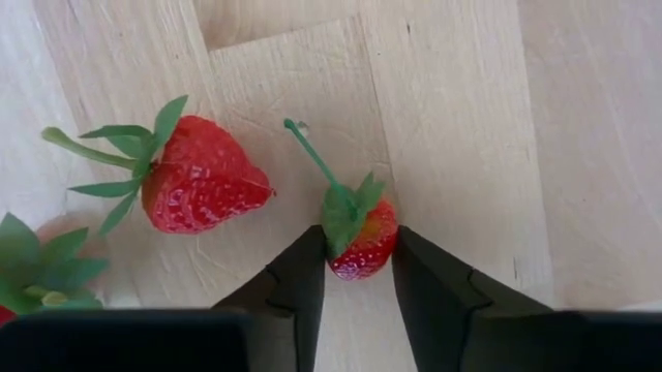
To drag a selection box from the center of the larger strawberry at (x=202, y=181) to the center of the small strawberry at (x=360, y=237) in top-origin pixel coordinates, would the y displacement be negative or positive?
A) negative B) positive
B
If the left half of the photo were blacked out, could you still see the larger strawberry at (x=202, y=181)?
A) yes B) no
B
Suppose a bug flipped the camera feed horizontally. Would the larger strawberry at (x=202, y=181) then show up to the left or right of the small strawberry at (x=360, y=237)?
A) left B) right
B
